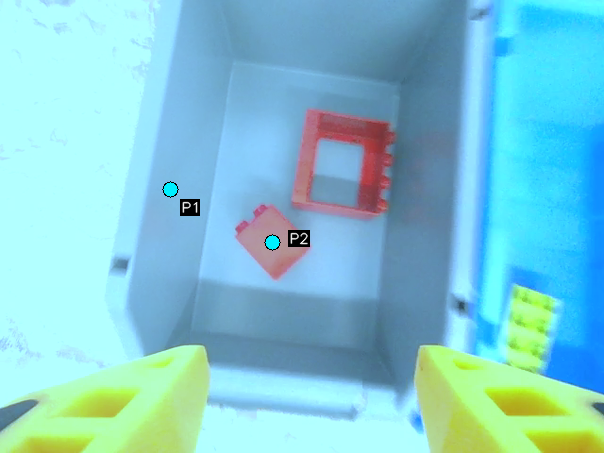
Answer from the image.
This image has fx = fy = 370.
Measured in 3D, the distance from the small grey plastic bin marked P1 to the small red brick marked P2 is 0.076 m.
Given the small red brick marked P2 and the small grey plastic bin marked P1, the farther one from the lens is the small red brick.
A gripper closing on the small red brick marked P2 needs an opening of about 0.039 m.
